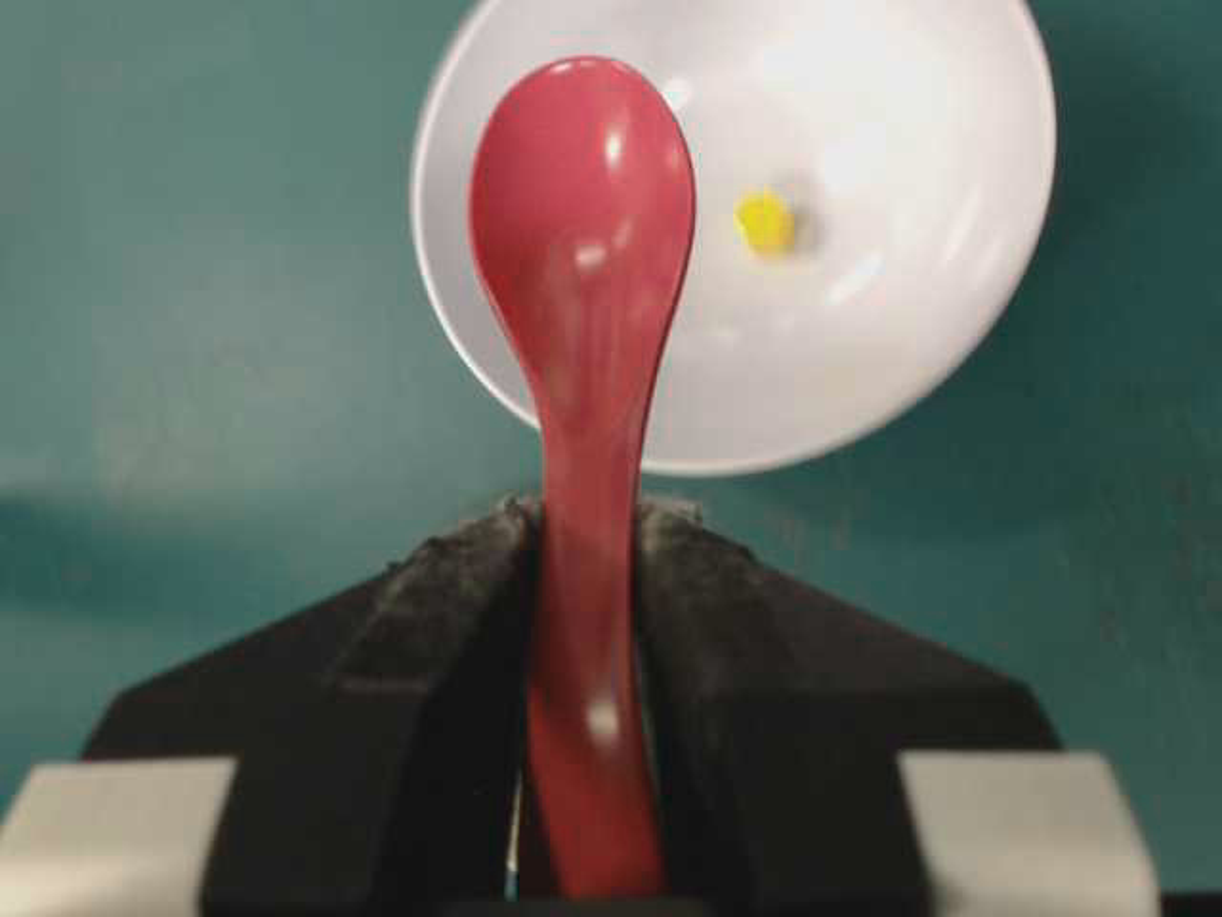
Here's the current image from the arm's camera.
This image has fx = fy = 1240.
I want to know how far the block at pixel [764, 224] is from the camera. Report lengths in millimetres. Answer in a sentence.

The range from the camera to the block at pixel [764, 224] is 326 mm.

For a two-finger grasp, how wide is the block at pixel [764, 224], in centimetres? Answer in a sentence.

Width-wise, the block at pixel [764, 224] comes in at 1.3 cm.

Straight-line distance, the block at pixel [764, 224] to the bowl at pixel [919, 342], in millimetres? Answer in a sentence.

Measured point to point, the block at pixel [764, 224] and the bowl at pixel [919, 342] are 58 mm apart.

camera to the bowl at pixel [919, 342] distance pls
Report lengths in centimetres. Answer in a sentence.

The bowl at pixel [919, 342] lies at roughly 29.2 cm from the camera.

